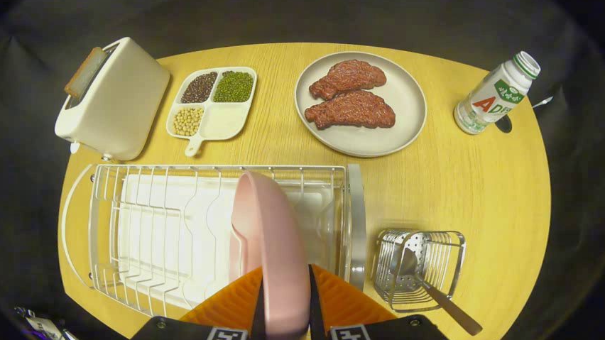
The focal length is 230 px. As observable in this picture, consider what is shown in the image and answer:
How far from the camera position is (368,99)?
34.2 cm

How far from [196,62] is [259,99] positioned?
0.232m

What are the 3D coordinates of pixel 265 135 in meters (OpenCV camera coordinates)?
(-0.059, -0.063, 0.365)

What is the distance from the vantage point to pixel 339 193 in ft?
1.044

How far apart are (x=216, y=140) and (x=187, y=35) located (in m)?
0.318

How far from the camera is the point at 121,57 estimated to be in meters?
0.269

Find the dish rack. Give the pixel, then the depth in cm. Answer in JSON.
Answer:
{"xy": [167, 231], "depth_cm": 32.3}

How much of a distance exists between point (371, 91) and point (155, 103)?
16.32 inches

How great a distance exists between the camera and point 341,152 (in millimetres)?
339

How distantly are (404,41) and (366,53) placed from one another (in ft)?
0.369

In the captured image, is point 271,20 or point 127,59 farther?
point 271,20

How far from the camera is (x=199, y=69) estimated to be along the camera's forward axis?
1.458ft

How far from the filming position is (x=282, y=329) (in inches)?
3.05

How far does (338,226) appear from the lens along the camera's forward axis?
0.305m

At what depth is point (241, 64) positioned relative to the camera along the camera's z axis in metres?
0.428

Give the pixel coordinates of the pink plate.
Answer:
(270,245)

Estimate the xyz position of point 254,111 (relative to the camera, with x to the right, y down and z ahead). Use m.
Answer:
(-0.082, -0.117, 0.384)

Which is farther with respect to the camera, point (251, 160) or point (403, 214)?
point (251, 160)
